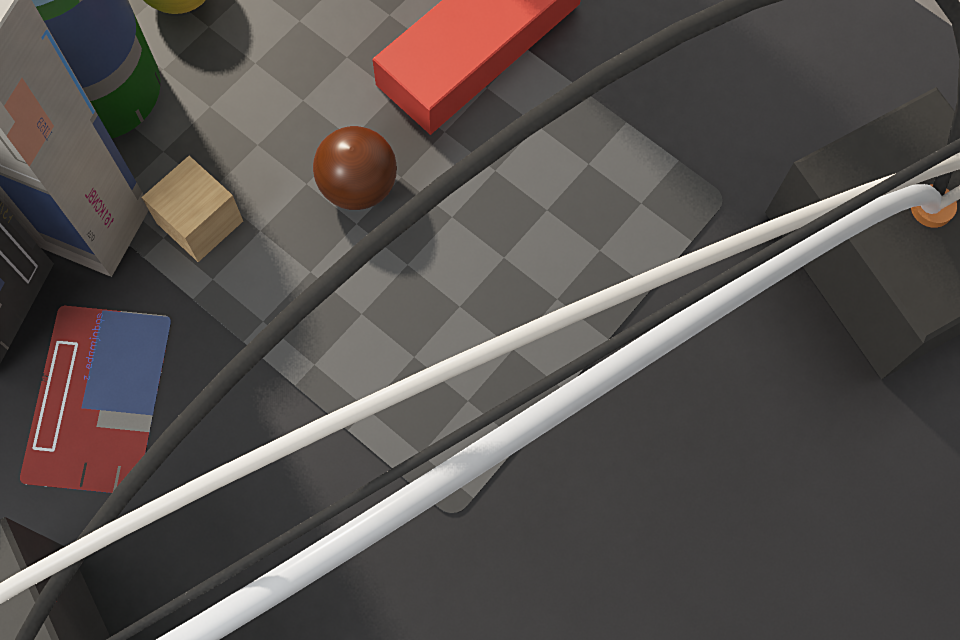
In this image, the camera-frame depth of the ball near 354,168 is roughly 558mm.
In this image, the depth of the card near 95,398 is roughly 560mm.
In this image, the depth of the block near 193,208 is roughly 559mm.
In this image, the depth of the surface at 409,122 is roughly 608mm.
